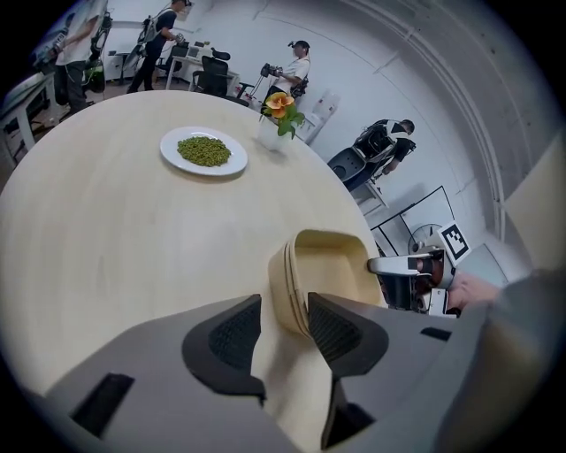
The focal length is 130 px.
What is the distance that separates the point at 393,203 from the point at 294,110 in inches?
105.93

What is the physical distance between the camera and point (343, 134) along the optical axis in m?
1.84

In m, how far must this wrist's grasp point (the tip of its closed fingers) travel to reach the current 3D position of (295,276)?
0.02

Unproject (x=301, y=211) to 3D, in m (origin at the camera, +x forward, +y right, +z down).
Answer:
(0.265, 0.040, -0.030)

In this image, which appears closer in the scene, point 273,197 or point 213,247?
point 213,247

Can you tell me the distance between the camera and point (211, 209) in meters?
0.16

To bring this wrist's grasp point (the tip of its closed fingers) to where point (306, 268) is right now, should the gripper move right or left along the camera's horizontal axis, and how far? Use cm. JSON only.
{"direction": "right", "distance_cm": 2.6}

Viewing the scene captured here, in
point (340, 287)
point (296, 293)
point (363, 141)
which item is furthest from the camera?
point (363, 141)

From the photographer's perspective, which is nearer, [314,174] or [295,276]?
[295,276]

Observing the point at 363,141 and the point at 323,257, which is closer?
the point at 323,257

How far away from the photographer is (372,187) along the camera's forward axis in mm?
1727

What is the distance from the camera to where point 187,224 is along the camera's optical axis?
0.444ft

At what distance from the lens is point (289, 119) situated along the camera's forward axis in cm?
26.3

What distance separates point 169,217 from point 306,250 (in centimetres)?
17.7

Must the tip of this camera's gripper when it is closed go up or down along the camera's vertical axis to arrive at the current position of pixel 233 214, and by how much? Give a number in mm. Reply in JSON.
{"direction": "up", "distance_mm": 70}

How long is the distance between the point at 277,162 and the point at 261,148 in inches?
2.32

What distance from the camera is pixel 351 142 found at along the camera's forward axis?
1.86 metres

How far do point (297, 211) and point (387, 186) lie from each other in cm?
258.1

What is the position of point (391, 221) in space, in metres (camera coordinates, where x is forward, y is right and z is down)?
(1.988, 1.981, -0.088)

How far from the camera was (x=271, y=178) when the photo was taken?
0.27 meters

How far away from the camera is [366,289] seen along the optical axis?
18.9 cm

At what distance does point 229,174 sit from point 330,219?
248 mm

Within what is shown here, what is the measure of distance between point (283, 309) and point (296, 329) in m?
0.03

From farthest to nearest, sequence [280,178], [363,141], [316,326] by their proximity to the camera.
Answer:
1. [363,141]
2. [280,178]
3. [316,326]

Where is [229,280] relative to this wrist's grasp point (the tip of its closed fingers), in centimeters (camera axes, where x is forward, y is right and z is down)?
(2.3, -6.4, 0.4)

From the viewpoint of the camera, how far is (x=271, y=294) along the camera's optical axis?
0.15 meters

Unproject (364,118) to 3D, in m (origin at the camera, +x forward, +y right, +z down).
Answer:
(1.564, 1.342, -1.743)
